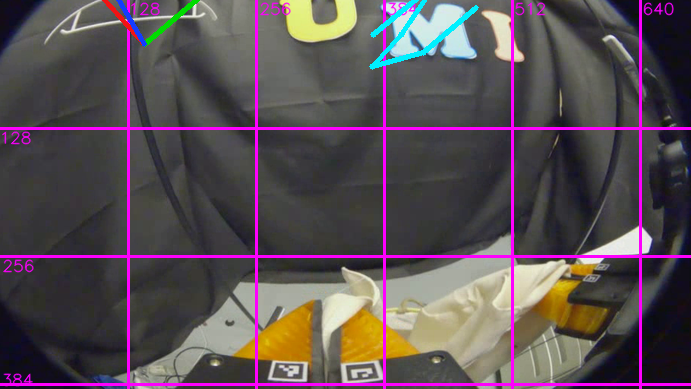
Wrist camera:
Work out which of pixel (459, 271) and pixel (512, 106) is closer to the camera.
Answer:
Pixel (512, 106)
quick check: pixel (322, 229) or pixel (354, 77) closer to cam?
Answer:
Pixel (354, 77)
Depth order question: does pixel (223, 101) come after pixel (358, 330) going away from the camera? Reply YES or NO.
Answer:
YES
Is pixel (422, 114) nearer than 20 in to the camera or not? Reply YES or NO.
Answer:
NO
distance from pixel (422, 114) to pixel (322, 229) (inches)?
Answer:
27 in
